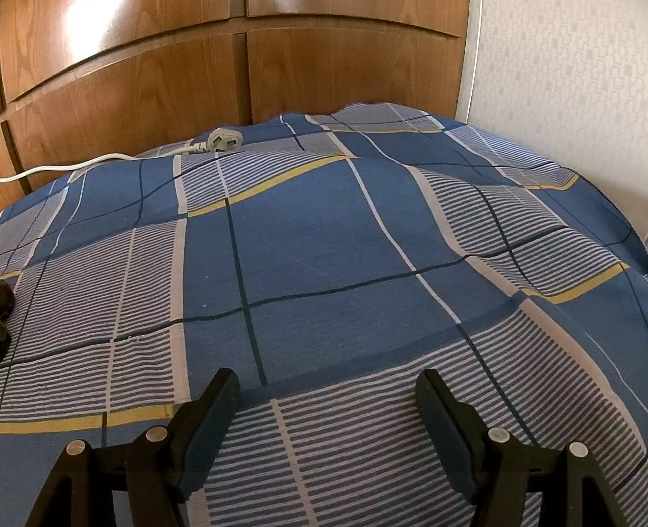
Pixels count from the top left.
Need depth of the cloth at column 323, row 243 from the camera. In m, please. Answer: roughly 0.188m
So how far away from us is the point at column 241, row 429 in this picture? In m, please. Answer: roughly 0.100m
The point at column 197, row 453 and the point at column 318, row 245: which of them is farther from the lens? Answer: the point at column 318, row 245
